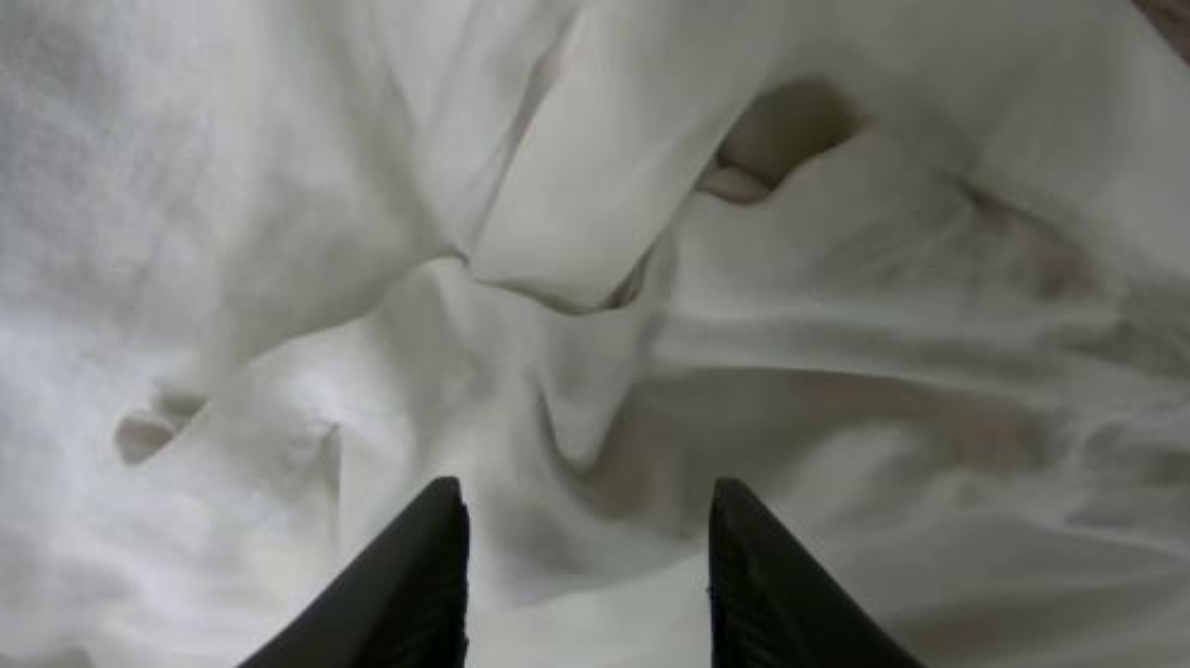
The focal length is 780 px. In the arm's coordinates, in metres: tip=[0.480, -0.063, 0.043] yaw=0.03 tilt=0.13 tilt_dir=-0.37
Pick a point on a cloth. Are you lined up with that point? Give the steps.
Cloth: pixel (298, 73)
Where the gripper would land: (563, 337)
Offset right in the picture ≈ -0.036 m
Offset up in the picture ≈ 0.044 m
Picture right, in the arm's axes = (cos(yaw), sin(yaw)) = (cos(0.03), sin(0.03)) = (1.000, 0.030)
Picture up, in the arm's axes = (-sin(yaw), cos(yaw)) = (-0.030, 1.000)
Move = offset right × picture right + offset up × picture up = -0.036 × (1.000, 0.030) + 0.044 × (-0.030, 1.000) = (-0.037, 0.043) m
Goal = tip + move = (0.480, -0.063) + (-0.037, 0.043) = (0.443, -0.020) m
Distance to move = √((-0.037)² + 0.043²) = 0.057 m
Lined up (within 0.02 m)? 0.057 ≥ 0.02, so no
